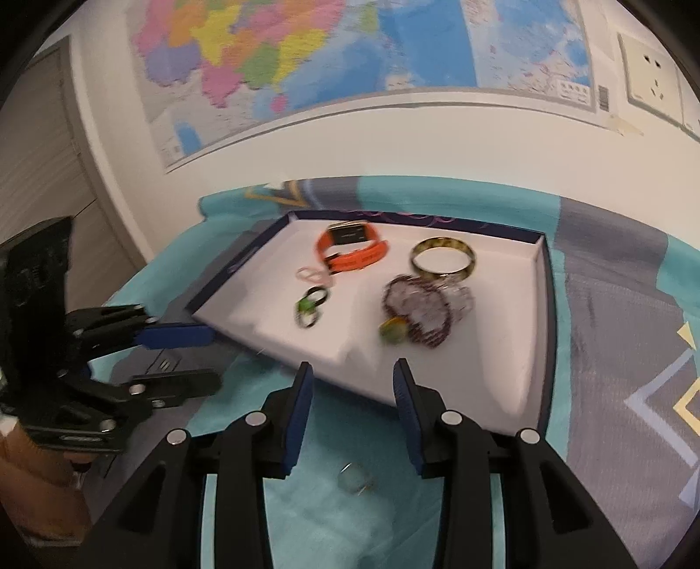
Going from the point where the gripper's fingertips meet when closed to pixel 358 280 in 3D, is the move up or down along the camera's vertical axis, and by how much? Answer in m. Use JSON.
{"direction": "up", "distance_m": 0.056}

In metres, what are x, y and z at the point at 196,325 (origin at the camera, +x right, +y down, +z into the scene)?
(-0.109, 0.016, 0.164)

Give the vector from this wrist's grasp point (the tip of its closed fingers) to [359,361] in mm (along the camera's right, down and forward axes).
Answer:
(4, 5, 55)

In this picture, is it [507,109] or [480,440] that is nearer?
[480,440]

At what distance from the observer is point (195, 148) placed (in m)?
0.455

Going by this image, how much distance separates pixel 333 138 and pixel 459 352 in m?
0.316

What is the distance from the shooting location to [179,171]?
0.545 meters

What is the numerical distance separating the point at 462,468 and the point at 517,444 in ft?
0.074

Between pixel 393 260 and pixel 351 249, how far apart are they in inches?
2.09

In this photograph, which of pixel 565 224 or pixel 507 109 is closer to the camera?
pixel 507 109

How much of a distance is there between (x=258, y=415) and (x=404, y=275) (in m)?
0.163

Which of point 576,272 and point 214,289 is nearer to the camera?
point 576,272

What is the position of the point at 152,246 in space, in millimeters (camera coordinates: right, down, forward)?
(-1020, -288, 1071)

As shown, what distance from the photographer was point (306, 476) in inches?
5.23

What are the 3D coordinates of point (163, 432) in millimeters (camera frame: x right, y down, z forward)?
(-160, 110, 166)

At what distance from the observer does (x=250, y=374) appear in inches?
7.74

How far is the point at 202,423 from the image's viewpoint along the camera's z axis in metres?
0.171

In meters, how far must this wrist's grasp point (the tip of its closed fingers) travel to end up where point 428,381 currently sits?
0.059

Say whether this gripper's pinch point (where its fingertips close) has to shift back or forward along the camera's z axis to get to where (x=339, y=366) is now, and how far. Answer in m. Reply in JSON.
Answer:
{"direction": "forward", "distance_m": 0.056}

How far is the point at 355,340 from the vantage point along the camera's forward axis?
0.198 metres

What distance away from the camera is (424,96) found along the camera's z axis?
0.744 ft

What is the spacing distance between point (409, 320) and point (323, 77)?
1.051 ft

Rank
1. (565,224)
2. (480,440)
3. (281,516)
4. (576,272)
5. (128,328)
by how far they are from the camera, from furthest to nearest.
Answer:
1. (565,224)
2. (576,272)
3. (128,328)
4. (281,516)
5. (480,440)

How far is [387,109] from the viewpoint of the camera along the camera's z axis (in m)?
0.259

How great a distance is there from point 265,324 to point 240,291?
0.210 ft

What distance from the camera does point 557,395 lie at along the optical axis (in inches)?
5.00

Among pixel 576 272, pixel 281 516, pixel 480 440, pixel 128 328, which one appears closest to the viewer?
pixel 480 440
